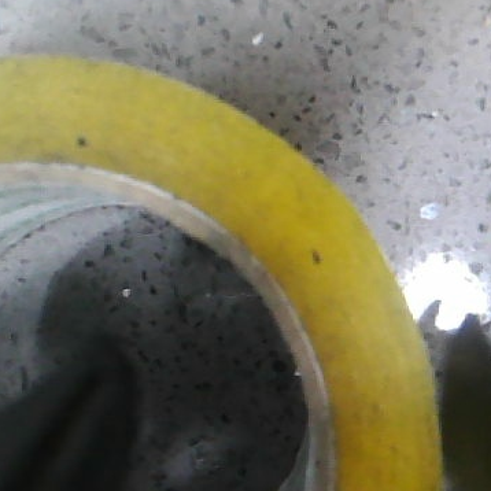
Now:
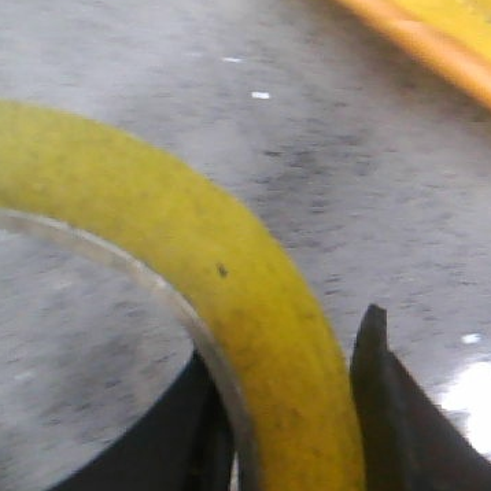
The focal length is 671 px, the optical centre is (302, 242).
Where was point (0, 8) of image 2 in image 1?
out of view
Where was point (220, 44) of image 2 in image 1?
out of view
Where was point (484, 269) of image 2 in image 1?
[453, 88]
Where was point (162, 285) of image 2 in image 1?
moved
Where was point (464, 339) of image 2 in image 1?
[414, 209]
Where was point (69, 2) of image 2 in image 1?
out of view
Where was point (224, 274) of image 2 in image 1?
moved
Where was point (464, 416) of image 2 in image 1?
hidden
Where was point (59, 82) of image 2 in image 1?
out of view
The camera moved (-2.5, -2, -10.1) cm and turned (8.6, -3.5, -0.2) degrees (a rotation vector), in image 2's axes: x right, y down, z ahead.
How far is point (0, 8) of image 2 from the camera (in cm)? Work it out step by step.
Same point in image 1: out of view, so can't triangulate
Depth by eye ≈ 26.8 cm
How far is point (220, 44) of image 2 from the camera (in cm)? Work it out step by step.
Same point in image 1: out of view, so can't triangulate
Depth by eye ≈ 25.9 cm
